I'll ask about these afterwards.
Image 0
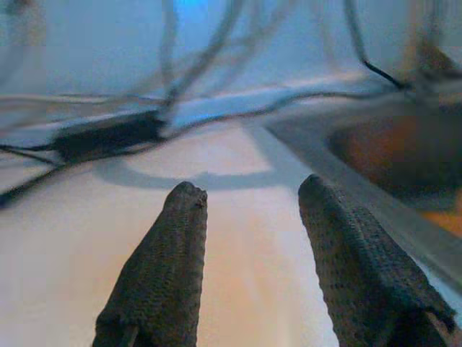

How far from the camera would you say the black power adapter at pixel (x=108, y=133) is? About 361 millimeters.
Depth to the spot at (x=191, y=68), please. About 395 millimeters from the camera.
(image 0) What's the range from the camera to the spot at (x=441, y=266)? About 146 millimeters from the camera.
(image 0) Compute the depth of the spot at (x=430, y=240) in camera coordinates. Somewhere near 166 millimeters.
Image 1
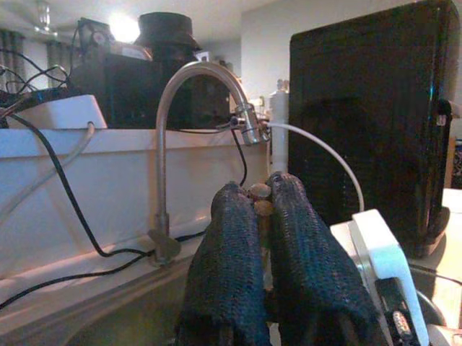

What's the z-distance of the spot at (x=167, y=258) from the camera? About 514 millimeters.
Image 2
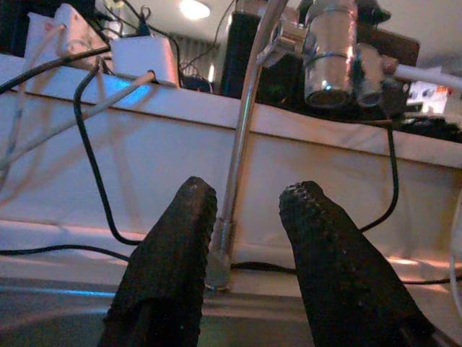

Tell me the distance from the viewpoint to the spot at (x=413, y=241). 477 millimeters, roughly.
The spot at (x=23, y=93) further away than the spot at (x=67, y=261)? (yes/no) no
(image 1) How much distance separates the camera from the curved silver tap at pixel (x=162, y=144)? Roughly 486 millimeters from the viewpoint.
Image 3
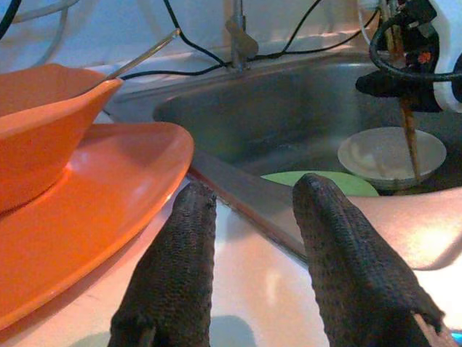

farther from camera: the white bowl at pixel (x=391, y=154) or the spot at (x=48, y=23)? The white bowl at pixel (x=391, y=154), it's more distant.
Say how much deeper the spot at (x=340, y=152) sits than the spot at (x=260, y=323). That's about 426 millimeters.
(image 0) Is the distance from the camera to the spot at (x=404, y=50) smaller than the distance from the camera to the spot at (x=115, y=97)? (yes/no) no
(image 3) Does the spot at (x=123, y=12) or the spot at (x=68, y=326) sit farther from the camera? That would be the spot at (x=123, y=12).
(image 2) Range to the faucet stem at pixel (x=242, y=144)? I'd estimate 341 millimeters.
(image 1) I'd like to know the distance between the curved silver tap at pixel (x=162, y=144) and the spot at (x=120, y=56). Roughly 216 millimeters.
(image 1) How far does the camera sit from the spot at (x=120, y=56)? That's 556 millimeters.
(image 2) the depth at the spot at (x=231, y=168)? It's 346 millimeters away.
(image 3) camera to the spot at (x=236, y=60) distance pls Approximately 510 millimeters.
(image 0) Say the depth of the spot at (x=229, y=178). The camera is 269 millimeters from the spot at (x=229, y=178).
